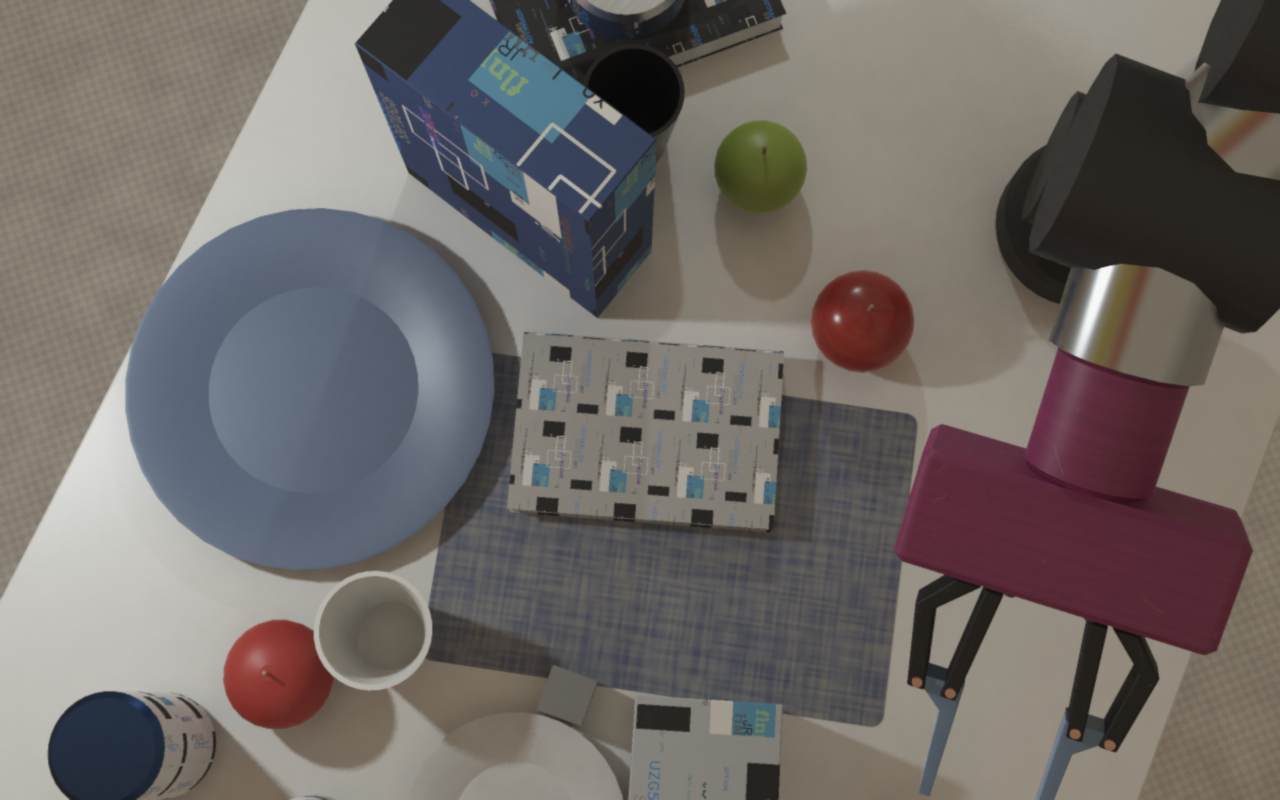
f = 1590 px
If you measured from the camera, would the cup at (640, 88) or the can at (131, 746) be closer?
Answer: The can.
Measure the spot at pixel (749, 574) to the block at (567, 695), straight line.
Answer: Roughly 14.3 centimetres.
Work out how far the spot at pixel (455, 124) is from the camera's viewpoint.
Answer: Roughly 87.2 centimetres.
